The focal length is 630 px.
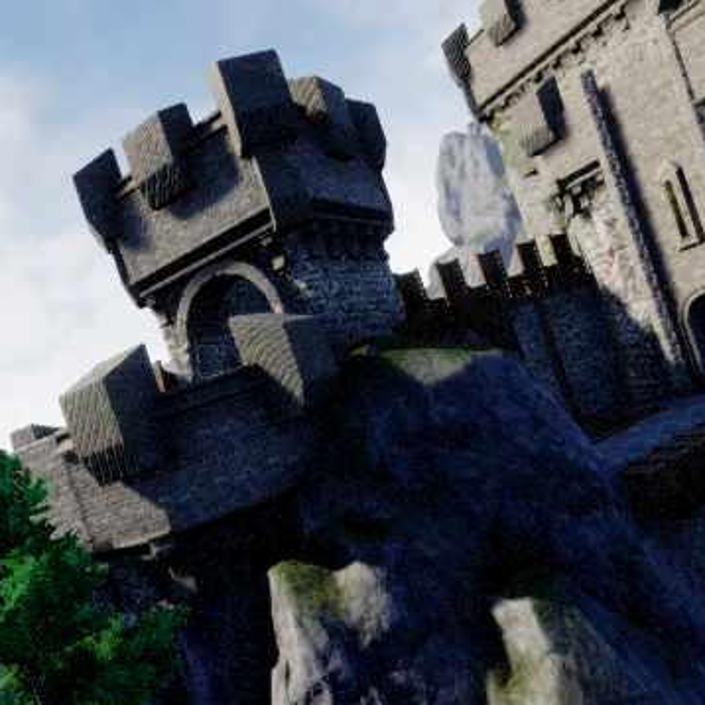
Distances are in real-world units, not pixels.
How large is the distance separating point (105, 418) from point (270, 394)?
307 cm

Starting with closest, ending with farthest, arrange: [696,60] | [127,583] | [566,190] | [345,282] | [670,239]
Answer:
[127,583], [345,282], [696,60], [670,239], [566,190]

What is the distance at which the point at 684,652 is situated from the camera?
11.0 m

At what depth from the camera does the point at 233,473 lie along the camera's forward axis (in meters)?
11.8

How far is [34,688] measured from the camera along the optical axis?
6515 millimetres

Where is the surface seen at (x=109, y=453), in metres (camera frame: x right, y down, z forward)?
(-4.37, 1.83, 10.87)

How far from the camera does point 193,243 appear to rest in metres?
15.5

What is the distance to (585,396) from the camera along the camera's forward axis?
24.0 m

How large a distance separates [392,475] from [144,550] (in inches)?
198

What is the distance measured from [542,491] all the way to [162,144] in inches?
447

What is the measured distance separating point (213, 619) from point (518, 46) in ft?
88.2

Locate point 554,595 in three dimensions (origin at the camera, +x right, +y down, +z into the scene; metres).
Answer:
(3.19, 3.90, 9.97)

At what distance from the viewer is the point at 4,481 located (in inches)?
249

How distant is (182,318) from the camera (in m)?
16.2

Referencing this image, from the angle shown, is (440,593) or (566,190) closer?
(440,593)

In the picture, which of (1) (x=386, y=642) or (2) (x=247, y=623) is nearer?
(1) (x=386, y=642)

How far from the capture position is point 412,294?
72.7 ft

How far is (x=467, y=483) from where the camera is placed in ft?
39.6

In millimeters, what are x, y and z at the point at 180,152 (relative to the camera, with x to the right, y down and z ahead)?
(-4111, -4644, 15055)

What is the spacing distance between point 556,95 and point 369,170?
932cm

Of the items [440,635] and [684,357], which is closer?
[440,635]

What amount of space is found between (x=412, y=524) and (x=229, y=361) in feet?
27.0

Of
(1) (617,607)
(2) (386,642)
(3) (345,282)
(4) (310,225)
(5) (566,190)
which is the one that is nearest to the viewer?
(2) (386,642)
